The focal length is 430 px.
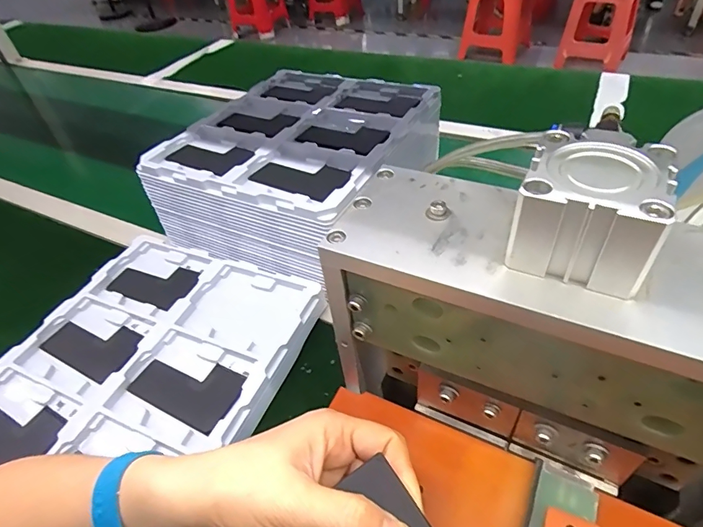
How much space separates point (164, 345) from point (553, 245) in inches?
16.00

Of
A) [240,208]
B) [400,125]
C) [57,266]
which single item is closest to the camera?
[240,208]

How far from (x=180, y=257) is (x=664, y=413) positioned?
516 mm

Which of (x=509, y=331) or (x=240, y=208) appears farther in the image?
(x=240, y=208)

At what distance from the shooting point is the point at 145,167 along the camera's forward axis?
1.715 ft

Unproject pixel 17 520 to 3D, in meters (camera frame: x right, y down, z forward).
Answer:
(-0.199, 0.153, 0.259)

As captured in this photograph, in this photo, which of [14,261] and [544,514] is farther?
[14,261]

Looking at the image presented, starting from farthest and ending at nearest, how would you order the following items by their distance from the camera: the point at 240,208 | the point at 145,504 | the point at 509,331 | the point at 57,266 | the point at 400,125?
the point at 57,266 > the point at 400,125 > the point at 240,208 > the point at 145,504 > the point at 509,331

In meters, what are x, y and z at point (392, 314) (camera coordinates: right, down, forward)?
(0.022, 0.028, 0.234)

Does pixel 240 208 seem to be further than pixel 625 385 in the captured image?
Yes

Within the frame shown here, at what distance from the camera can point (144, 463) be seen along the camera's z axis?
236 mm

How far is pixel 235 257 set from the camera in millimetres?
527

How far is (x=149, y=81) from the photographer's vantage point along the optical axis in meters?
1.136

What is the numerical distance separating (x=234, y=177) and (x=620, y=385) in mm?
416

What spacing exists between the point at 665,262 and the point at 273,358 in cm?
33.3

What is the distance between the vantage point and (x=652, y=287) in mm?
179

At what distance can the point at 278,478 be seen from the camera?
0.202 metres

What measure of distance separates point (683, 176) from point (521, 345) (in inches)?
9.07

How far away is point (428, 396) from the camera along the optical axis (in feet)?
0.960

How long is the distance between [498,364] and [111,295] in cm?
47.6

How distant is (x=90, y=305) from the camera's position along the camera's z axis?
51.3 cm

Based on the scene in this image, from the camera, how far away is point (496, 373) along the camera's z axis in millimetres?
225

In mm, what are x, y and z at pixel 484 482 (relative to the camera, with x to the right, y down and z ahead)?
(78, 129, 256)
